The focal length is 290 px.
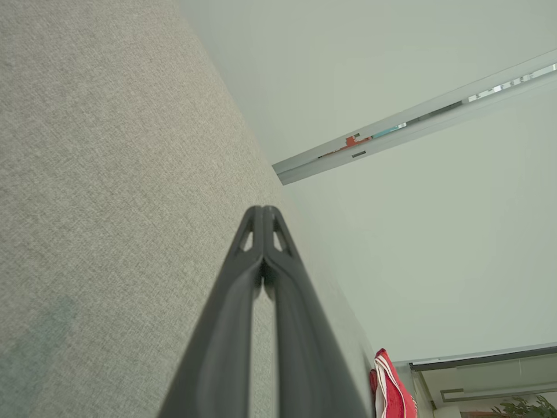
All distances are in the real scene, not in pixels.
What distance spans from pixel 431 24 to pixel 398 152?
28.7cm

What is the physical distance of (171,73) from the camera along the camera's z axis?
0.899 ft

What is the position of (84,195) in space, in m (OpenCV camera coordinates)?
(-0.115, -0.008, 0.157)

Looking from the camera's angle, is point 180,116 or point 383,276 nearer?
point 180,116

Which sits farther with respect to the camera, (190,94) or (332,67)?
(332,67)

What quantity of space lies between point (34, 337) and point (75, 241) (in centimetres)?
5.0

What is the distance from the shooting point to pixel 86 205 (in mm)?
156

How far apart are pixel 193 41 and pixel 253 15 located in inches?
13.23

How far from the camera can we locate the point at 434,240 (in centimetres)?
89.2

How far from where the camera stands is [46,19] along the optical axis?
16.4 cm

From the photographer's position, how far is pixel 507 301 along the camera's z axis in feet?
3.240

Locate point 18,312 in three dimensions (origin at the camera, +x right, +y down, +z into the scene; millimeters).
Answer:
(-119, 48, 117)

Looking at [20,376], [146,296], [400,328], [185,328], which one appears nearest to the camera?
[20,376]

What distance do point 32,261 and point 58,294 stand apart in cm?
2.1

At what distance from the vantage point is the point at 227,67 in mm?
671

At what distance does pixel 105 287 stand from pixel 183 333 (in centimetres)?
6.7

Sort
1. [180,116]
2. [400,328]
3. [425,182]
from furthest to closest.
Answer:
[400,328] > [425,182] > [180,116]

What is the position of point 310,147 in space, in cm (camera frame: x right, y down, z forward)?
(8.5, -16.7, 77.0)

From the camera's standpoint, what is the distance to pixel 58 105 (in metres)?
0.156

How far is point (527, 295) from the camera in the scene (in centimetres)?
96.3

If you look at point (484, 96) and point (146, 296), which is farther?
point (484, 96)

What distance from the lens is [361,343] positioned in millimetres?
623

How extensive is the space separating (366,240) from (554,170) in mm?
493
